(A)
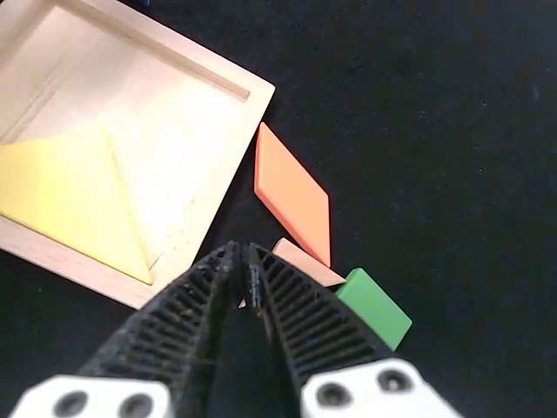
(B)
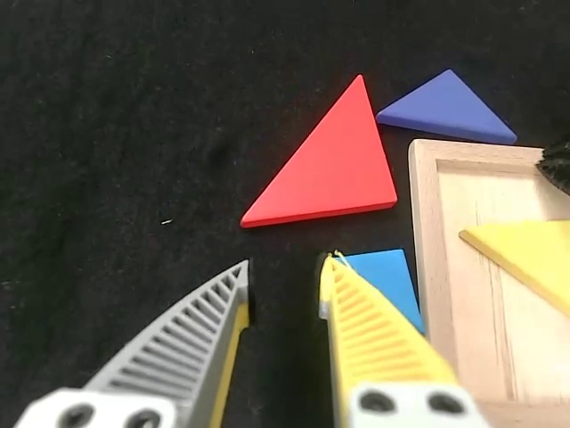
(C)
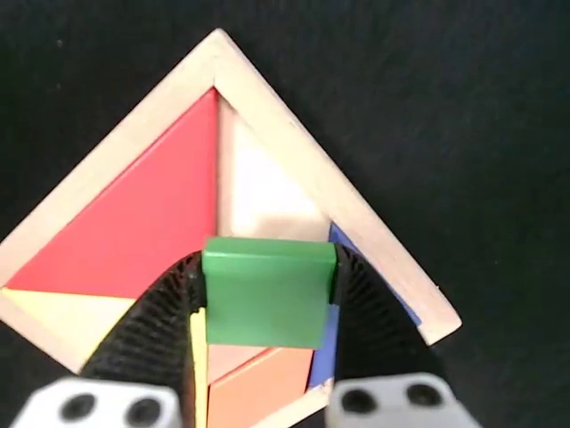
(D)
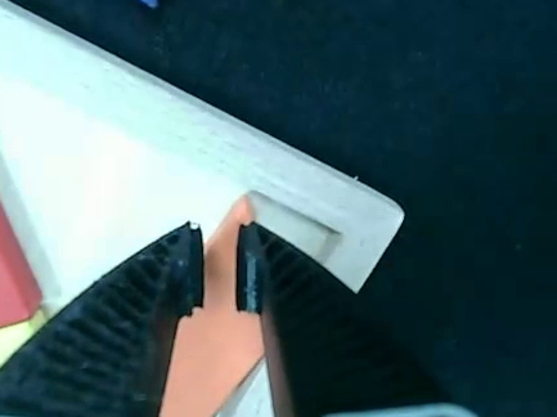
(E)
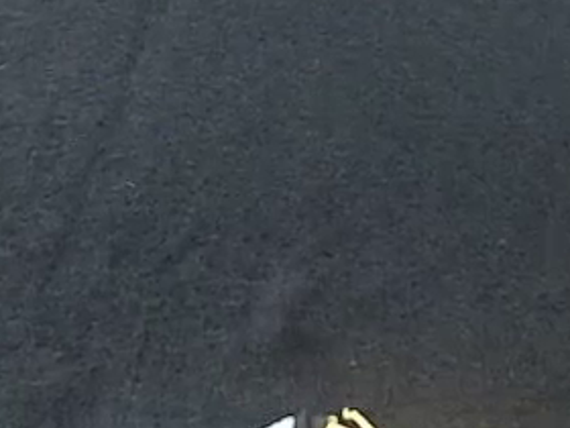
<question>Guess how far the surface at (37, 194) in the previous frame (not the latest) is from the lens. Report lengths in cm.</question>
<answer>approximately 12.8 cm</answer>
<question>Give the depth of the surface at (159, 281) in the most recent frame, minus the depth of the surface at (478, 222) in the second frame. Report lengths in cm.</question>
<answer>6.0 cm</answer>
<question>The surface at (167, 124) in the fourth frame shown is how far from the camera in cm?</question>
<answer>approximately 12.0 cm</answer>
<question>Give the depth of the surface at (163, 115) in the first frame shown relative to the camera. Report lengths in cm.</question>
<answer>approximately 18.3 cm</answer>
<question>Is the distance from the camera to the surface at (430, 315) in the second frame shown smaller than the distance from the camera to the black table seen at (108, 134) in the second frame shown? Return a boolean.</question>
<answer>true</answer>
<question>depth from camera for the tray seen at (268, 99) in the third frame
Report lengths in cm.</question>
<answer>approximately 11.4 cm</answer>
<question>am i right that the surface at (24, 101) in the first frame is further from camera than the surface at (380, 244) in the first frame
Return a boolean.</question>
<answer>false</answer>
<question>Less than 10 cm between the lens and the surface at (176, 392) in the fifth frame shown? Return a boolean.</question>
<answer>false</answer>
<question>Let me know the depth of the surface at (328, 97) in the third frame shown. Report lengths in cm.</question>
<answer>approximately 11.9 cm</answer>
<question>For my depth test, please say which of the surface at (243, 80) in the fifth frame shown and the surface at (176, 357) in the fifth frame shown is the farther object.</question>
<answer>the surface at (243, 80) in the fifth frame shown</answer>
